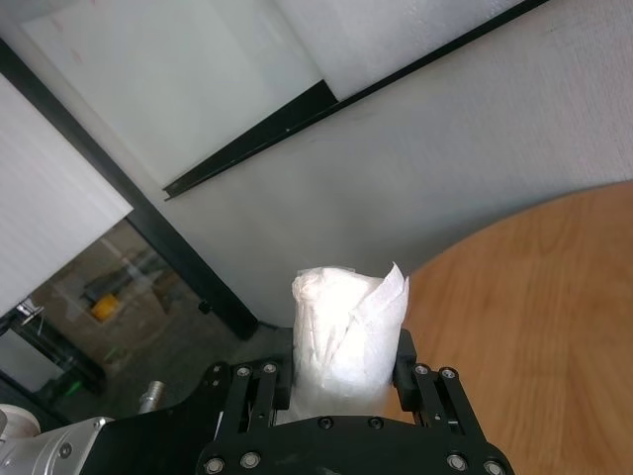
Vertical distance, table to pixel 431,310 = 0 inches.
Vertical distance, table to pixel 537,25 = 8 inches.
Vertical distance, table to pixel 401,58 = 10 inches.
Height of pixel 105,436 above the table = 9 inches.
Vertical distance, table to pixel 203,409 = 9 inches.
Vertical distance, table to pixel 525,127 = 4 inches.
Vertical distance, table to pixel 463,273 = 0 inches.
